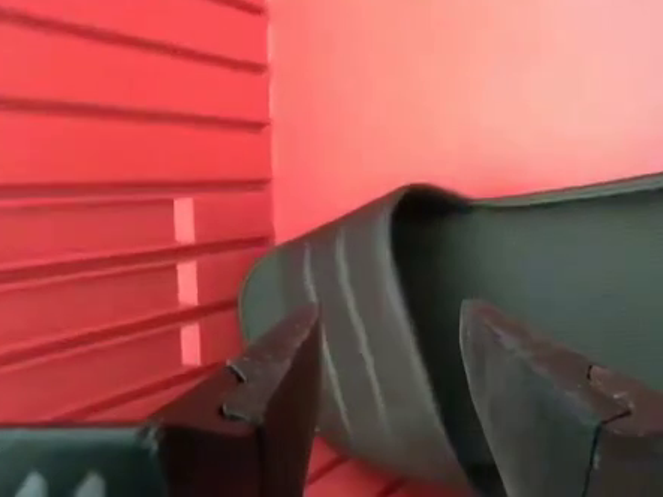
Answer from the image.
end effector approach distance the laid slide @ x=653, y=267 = 3 centimeters
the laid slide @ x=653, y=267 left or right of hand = right
